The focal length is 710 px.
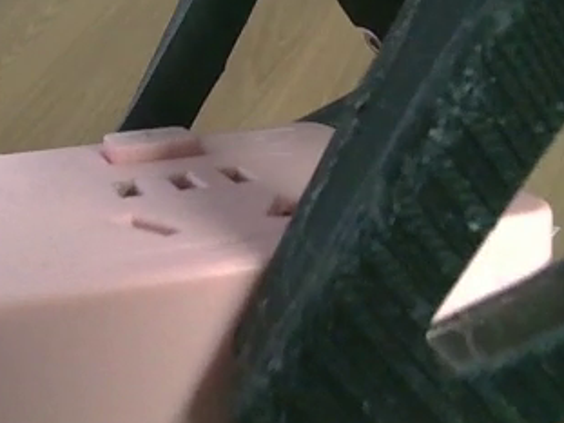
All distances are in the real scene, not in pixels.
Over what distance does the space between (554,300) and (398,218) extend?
19 millimetres

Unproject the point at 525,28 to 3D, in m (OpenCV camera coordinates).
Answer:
(0.015, -0.011, 0.046)

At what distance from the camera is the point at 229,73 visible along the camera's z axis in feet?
1.524

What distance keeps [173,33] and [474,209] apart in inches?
2.89

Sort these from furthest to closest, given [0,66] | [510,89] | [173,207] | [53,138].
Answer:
[0,66] → [53,138] → [173,207] → [510,89]

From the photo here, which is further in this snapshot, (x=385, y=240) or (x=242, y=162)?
(x=242, y=162)

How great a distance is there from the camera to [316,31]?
0.478 metres

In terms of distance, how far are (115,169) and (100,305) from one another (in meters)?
0.033

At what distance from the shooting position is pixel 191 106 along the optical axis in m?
0.116

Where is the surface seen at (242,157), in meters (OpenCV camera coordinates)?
(-0.005, -0.007, 0.086)

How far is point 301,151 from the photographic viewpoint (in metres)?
0.086

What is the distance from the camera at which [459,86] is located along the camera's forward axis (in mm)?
47

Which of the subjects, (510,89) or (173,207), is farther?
(173,207)

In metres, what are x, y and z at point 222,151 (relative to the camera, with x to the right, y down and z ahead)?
(-0.008, -0.007, 0.089)

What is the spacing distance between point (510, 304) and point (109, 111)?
42.1 centimetres

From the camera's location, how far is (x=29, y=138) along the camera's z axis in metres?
0.448

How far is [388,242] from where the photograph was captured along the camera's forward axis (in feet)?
0.166

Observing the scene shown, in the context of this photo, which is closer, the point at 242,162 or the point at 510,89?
the point at 510,89

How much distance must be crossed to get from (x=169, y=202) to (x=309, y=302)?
26 mm

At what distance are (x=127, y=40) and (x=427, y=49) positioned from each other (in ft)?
1.535

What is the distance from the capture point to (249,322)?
5.7 centimetres

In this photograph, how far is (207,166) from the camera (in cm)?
8.3

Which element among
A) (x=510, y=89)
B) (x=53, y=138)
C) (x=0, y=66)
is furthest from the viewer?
(x=0, y=66)
